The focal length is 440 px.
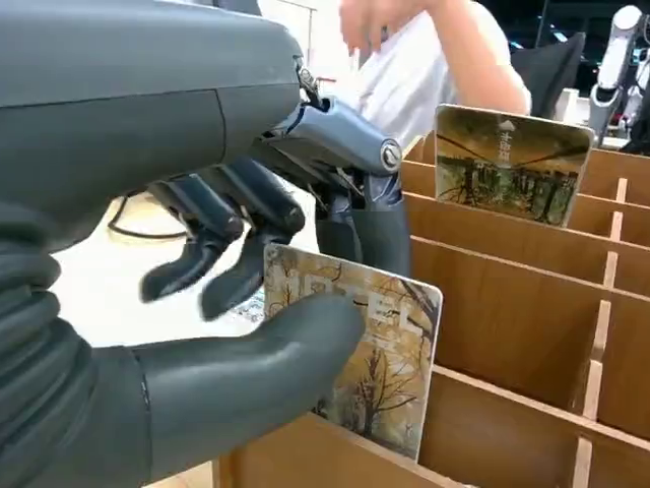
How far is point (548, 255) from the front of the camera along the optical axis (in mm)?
158

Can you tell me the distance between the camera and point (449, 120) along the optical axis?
6.01 inches

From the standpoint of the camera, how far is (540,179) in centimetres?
15.3

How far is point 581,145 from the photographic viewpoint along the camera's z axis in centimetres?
14.4

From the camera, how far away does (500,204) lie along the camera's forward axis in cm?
16.5

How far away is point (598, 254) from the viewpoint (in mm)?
149

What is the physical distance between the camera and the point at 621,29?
1.444m

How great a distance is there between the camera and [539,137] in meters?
0.146

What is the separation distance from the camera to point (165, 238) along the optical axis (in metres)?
0.396
